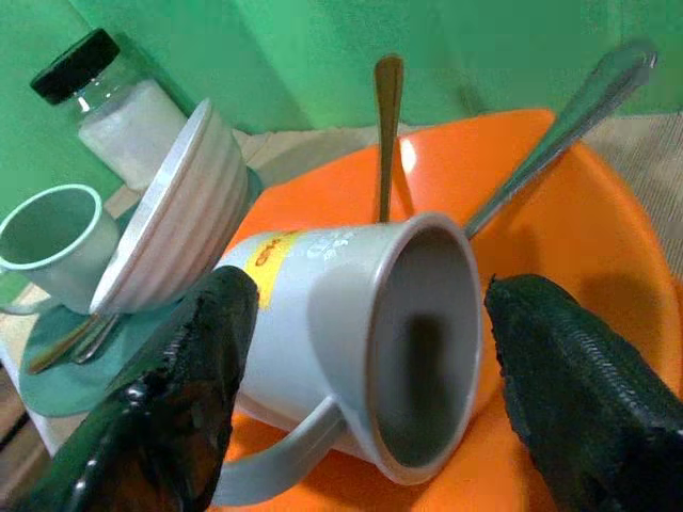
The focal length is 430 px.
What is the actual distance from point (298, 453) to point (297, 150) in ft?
0.992

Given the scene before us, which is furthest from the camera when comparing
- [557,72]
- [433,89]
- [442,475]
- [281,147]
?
[281,147]

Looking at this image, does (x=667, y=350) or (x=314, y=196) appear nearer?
(x=667, y=350)

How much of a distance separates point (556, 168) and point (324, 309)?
100mm

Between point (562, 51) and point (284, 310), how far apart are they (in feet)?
0.561

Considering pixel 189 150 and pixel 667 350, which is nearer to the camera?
pixel 667 350

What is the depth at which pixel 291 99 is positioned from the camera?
355 mm

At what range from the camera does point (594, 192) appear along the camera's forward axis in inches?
5.81

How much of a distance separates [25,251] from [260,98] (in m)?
0.223

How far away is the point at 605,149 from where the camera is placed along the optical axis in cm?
20.6

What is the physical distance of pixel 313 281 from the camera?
141mm

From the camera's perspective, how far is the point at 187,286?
245 millimetres

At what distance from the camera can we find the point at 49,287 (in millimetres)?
302

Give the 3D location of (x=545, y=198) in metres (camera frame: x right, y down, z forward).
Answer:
(0.075, -0.020, 0.159)

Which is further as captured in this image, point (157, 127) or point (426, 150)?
point (157, 127)

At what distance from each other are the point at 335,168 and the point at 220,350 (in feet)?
0.529

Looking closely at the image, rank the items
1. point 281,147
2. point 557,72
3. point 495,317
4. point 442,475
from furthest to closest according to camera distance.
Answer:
point 281,147 → point 557,72 → point 442,475 → point 495,317

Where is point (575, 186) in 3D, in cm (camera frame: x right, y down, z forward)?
(8.3, -2.3, 15.3)

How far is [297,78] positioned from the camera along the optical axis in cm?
32.9

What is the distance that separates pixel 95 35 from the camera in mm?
414

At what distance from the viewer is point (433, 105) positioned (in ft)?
0.884

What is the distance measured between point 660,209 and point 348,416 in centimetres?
14.9

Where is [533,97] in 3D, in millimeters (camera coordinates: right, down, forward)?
(99, -80, 224)
